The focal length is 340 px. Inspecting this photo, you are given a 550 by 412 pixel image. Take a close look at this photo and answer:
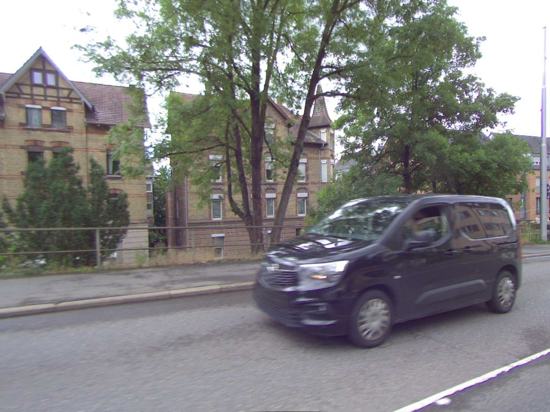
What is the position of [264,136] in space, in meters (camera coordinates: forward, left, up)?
(15.37, 0.45, 3.03)

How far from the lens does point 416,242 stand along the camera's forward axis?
421cm

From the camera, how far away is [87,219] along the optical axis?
8.03 m

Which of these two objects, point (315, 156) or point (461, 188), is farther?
point (315, 156)

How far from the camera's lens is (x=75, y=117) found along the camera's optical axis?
2513 centimetres

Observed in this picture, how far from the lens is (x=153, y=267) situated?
7665mm

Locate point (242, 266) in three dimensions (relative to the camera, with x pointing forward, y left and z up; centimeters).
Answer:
(806, 77, -137)

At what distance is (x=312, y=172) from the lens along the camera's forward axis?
33.1m

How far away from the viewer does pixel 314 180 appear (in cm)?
3321

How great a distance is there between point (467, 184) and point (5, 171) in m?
29.0

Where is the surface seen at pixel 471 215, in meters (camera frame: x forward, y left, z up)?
(4.74, -2.84, -0.13)

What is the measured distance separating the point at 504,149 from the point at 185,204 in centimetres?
2269

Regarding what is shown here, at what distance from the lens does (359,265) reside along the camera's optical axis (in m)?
4.21

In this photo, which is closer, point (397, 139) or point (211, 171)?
point (211, 171)

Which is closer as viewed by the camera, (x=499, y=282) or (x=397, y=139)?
(x=499, y=282)

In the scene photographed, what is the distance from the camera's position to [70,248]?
7109 mm

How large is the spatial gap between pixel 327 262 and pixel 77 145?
26.1m

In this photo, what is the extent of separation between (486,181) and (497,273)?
550 inches

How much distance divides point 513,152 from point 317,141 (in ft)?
57.7

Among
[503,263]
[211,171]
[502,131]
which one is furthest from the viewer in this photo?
[502,131]

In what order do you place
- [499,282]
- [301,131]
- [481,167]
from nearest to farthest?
[499,282], [301,131], [481,167]

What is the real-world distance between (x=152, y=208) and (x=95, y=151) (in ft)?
90.4

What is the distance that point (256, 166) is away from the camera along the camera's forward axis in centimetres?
1184
